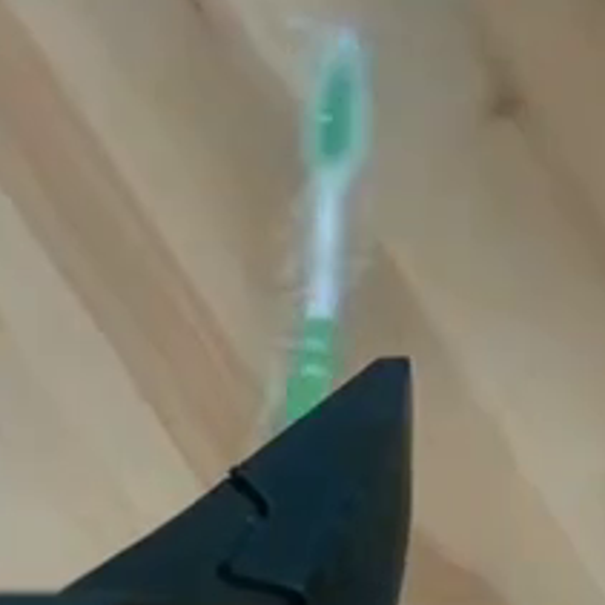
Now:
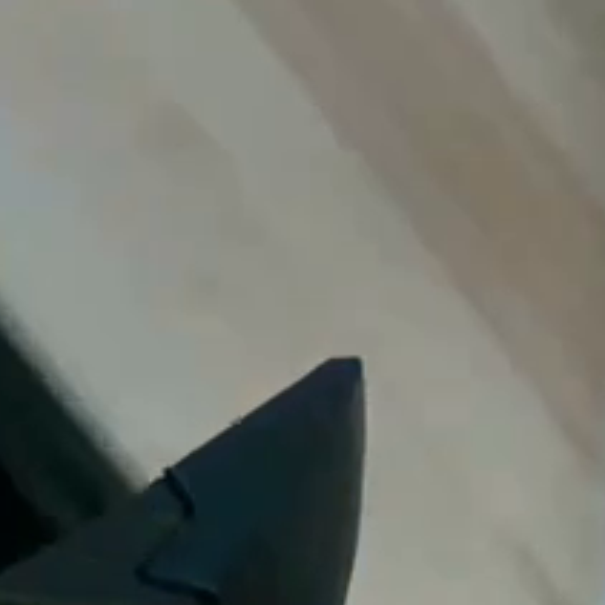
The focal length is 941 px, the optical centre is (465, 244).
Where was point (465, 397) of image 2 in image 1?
[161, 496]
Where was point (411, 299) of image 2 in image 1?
[130, 431]
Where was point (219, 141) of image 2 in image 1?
[9, 321]
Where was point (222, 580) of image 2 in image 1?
on the gripper
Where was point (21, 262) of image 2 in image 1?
out of view
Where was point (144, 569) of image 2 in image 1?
on the gripper
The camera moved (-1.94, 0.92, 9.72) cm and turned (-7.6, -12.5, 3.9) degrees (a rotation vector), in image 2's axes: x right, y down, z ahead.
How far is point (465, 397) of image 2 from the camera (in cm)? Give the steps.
Match in image 1: (161, 496)
Lens distortion: small
Without the rotation = (161, 496) rotated by (7.6, 12.5, -3.9) degrees = (393, 370)
Parallax in x = 393 − 465 = -72 px
Pixels from centre = 393 − 465 = -72 px
Depth = (focal length × move right − pixels from centre × move ahead) ÷ parallax = (941 × (-1.94) − (-72) × 9.72) ÷ (-72) = (-1825.54 − (-699.84)) ÷ (-72) = -1125.7 ÷ (-72) = 15.6 cm
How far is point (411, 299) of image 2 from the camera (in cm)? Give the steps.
Match in image 1: (130, 431)
Lens distortion: small
Without the rotation = (130, 431) rotated by (7.6, 12.5, -3.9) degrees = (360, 312)
Parallax in x = 360 − 411 = -51 px
Pixels from centre = 360 − 465 = -105 px
Depth = (focal length × move right − pixels from centre × move ahead) ÷ parallax = (941 × (-1.94) − (-105) × 9.72) ÷ (-51) = (-1825.54 − (-1020.6)) ÷ (-51) = -804.94 ÷ (-51) = 15.8 cm
